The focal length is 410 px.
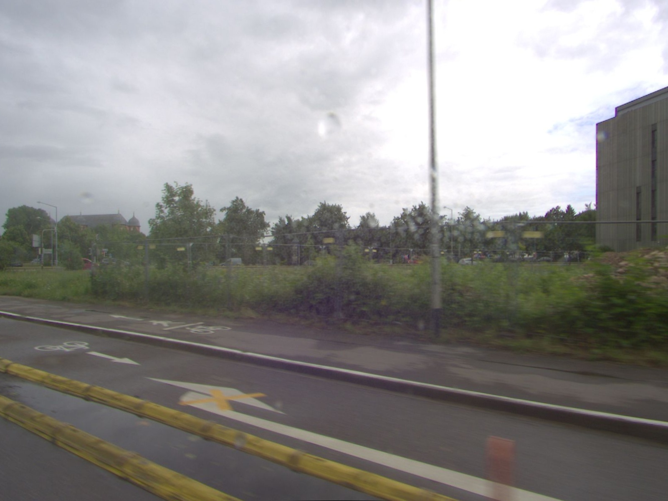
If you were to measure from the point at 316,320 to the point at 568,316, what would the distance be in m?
4.74

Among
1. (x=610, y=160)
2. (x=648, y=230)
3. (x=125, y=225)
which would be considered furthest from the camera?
(x=610, y=160)

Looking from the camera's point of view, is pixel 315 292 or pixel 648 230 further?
pixel 648 230

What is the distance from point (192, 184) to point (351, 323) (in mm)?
17885

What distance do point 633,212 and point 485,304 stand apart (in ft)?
235

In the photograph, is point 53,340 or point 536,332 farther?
point 53,340

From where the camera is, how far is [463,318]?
730cm

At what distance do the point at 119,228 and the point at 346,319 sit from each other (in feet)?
33.5

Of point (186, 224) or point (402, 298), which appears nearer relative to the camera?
point (402, 298)

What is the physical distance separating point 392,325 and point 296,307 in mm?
2667

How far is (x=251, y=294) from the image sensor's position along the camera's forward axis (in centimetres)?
1070

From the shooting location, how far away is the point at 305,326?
28.1 feet

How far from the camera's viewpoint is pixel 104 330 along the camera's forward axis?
8.59 m

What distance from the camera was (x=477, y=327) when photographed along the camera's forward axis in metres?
7.16

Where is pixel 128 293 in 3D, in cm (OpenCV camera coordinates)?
(-664, 135, 1331)

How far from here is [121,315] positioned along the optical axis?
34.7 feet

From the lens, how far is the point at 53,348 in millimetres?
7130

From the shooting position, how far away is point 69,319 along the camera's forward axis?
9.92 metres

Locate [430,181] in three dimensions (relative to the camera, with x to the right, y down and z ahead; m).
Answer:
(1.72, -1.18, 7.30)

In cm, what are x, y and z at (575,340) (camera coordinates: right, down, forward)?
(378, 136, 636)

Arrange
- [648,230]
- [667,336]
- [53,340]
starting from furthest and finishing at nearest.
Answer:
[648,230] > [53,340] > [667,336]

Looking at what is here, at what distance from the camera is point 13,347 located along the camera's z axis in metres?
7.35

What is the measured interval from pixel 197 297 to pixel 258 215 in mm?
50642
